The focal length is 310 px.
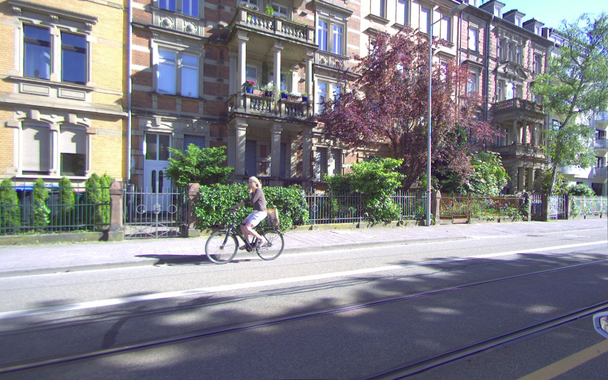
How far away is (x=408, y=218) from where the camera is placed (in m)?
14.0

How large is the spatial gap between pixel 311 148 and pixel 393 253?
11031 millimetres

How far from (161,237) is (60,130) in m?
7.78

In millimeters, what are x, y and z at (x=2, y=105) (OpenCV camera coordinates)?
(-11461, -3150, 11757)

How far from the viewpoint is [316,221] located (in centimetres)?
1196

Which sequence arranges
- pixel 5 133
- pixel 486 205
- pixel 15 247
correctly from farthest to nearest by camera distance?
pixel 486 205
pixel 5 133
pixel 15 247

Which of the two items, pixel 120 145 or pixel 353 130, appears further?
pixel 120 145

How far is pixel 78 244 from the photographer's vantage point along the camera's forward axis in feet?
25.7

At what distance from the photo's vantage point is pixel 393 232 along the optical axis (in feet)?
36.4

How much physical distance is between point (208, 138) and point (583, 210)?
25.0 metres

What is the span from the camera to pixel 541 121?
97.1ft

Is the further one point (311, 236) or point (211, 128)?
point (211, 128)

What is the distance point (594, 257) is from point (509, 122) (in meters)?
23.0

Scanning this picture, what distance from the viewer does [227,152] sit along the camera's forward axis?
51.0 feet

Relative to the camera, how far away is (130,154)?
13.8 metres

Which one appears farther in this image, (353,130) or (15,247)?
(353,130)

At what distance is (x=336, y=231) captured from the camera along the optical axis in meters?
10.8

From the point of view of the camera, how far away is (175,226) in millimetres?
11090

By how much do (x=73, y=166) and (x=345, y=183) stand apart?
1496 centimetres

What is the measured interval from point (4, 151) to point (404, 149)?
16.3m

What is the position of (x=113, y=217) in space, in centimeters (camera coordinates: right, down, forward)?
(-516, 63, 834)

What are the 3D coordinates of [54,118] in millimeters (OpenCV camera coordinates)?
(-10085, -2848, 12481)

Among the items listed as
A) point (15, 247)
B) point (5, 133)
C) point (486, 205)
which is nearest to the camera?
point (15, 247)
